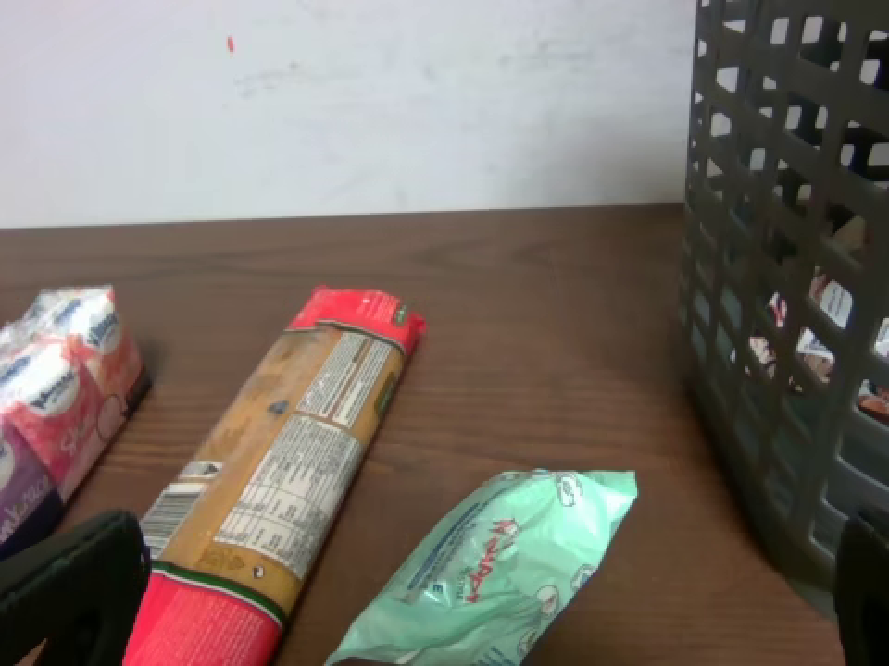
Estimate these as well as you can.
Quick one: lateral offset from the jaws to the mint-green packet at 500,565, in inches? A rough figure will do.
Right 1 in
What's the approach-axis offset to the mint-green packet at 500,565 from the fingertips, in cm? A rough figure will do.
Roughly 9 cm
